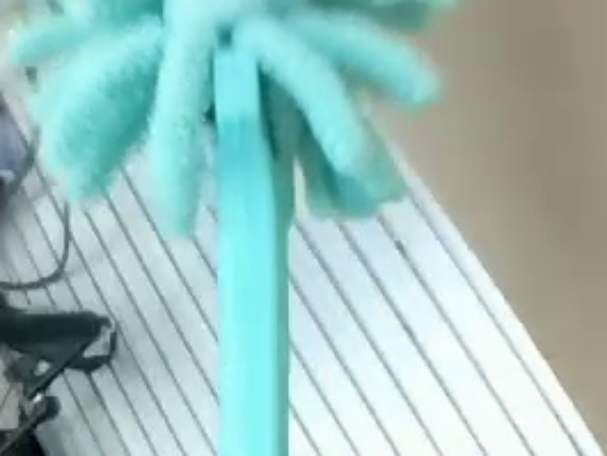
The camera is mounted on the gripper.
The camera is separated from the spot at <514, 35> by 43.1 cm.
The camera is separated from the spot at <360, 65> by 12.0 cm.
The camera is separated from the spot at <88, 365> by 74.6 cm.
